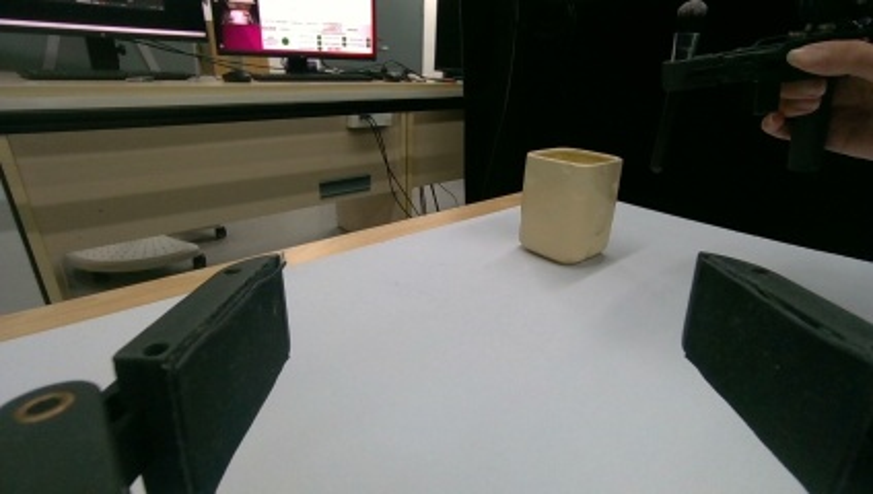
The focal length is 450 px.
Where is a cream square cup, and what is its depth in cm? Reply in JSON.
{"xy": [571, 175], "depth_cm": 43.8}
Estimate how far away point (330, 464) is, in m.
0.235
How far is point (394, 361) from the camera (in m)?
0.320
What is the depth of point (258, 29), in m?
1.614
